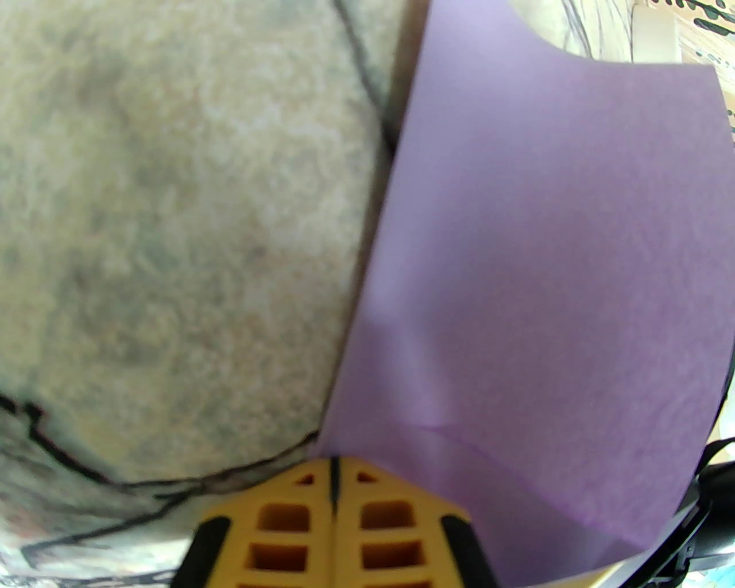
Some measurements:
Pixel column 457, row 170 lies at roughly 7.2 cm from the camera.
The estimated distance from pixel column 253, row 114 to pixel column 285, row 517 is 7.6 cm.
The vector from pixel column 380, row 191 to pixel column 278, row 375 has a length of 3.8 cm.
Along the camera's viewing axis, pixel column 253, row 114 is 4.7 cm out.
The camera's distance to pixel column 380, row 191 comes out to 6.6 cm.
